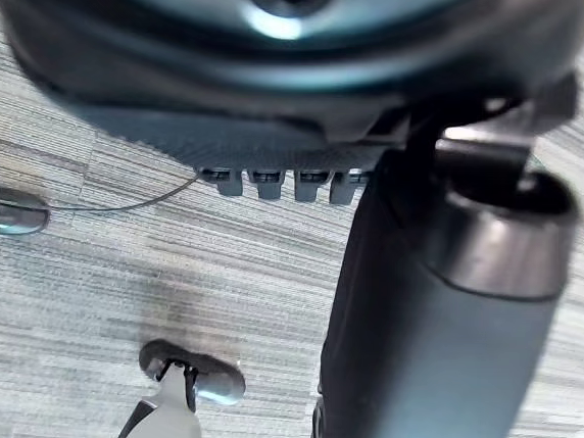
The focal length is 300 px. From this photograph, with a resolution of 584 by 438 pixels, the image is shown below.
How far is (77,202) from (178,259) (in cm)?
19.1

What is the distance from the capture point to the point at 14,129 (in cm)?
49.0

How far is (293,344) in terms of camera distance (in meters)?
0.646

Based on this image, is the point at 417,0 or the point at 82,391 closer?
the point at 417,0

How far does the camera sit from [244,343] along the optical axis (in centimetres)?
61.1

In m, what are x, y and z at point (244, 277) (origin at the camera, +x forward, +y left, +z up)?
(0.605, 0.096, -0.117)

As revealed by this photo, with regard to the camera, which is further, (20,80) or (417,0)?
(20,80)

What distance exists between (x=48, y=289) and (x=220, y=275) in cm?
28.3

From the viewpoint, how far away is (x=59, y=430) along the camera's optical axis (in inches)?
20.52

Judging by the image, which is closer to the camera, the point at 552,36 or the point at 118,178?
the point at 552,36

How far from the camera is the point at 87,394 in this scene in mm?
533

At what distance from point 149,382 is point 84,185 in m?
0.377

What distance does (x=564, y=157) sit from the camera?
830 millimetres

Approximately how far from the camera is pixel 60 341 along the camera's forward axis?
0.518m

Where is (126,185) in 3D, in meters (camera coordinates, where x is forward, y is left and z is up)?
(0.540, 0.294, 0.059)

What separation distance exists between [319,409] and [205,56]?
0.333 feet

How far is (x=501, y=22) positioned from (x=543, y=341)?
46mm

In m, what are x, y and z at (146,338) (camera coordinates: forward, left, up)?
(0.558, 0.270, -0.222)

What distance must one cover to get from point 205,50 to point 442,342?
0.055 meters

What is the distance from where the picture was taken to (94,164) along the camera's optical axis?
525 mm

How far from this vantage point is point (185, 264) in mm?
571
